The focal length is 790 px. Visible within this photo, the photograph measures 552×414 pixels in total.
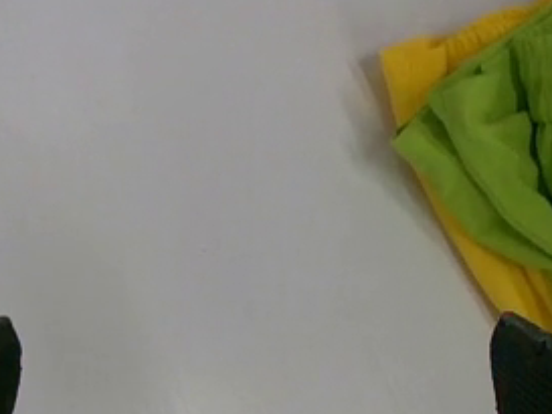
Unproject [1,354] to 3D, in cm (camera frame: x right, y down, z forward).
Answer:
(-4.9, 2.7, 14.2)

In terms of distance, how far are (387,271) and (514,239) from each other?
76 mm

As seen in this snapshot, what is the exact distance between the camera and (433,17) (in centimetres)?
52.6

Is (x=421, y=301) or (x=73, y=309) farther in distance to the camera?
(x=421, y=301)

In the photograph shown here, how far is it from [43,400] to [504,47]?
32.8 centimetres

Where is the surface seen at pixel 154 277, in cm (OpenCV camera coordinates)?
(-5.5, 3.4, 37.4)

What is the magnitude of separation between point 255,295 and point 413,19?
22.7 centimetres

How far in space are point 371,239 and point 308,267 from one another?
0.147ft

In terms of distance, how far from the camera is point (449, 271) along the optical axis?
451 millimetres

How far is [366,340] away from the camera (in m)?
0.411

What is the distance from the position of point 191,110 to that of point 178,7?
63mm

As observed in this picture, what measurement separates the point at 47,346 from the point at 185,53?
17.5 centimetres

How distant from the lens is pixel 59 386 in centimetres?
33.6

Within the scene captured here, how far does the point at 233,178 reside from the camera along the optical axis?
0.413 metres

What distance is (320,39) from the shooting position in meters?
0.476

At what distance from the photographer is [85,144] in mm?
384

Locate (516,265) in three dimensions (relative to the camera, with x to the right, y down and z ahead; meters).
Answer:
(0.138, 0.034, 0.453)

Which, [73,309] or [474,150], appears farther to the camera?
[474,150]

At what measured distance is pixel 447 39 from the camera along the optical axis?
0.507 m

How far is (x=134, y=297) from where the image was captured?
0.365 m
